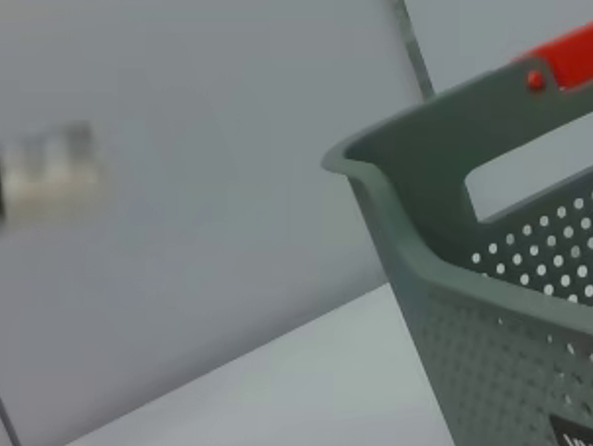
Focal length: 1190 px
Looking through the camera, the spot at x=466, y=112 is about 52.6 cm away.
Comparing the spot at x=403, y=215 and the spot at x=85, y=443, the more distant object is the spot at x=85, y=443.
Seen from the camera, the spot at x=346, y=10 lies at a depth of 90.5 cm.
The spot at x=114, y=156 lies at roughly 86.9 cm from the camera.
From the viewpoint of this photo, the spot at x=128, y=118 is 86.7 cm away.
